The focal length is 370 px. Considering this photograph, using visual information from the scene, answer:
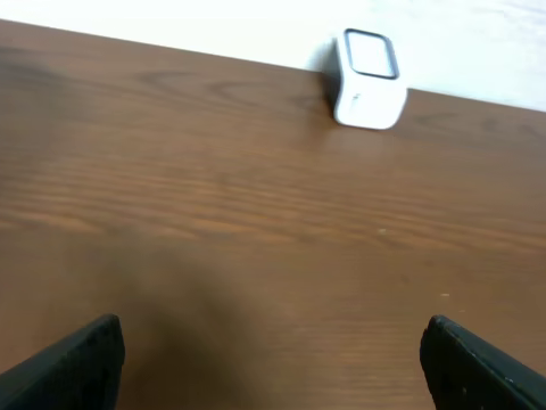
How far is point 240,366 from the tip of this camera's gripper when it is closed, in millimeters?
165

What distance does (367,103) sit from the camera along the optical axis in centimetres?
46.9

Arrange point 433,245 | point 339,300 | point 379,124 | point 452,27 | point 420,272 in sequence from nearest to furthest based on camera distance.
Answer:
point 339,300
point 420,272
point 433,245
point 379,124
point 452,27

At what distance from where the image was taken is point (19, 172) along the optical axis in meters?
0.309

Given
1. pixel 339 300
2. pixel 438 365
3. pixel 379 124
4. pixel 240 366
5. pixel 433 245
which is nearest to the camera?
pixel 438 365

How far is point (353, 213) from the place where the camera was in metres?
0.374

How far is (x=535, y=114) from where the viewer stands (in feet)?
2.265

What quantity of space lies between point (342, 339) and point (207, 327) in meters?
0.100

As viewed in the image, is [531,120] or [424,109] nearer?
[424,109]

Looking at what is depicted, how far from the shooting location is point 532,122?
660 mm

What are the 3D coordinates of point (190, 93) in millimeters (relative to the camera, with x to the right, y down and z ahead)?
(-101, -136, 453)

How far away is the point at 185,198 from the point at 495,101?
2.061 feet

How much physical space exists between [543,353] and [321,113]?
0.352 metres

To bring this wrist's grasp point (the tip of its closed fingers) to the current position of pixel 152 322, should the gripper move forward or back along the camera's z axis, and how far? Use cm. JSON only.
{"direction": "forward", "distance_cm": 15.4}

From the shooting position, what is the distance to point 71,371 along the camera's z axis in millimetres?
74

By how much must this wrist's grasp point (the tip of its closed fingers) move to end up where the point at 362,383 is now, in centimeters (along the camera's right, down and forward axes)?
(6.3, 8.9, 15.8)

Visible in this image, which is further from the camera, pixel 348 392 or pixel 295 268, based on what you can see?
pixel 295 268

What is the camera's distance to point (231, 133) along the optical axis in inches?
16.41

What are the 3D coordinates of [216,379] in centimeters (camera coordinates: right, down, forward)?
(-3.6, 11.1, 23.3)

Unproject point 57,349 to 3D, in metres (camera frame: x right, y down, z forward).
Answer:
(-0.044, 0.029, 0.074)

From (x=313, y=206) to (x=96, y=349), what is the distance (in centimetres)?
29.4

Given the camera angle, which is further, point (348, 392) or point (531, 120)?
point (531, 120)

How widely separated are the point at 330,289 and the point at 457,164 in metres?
0.302

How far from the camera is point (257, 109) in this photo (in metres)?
0.465

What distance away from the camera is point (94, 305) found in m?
0.247

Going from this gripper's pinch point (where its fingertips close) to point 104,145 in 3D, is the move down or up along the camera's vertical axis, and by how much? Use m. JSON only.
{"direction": "up", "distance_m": 0.092}

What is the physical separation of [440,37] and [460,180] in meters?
0.259
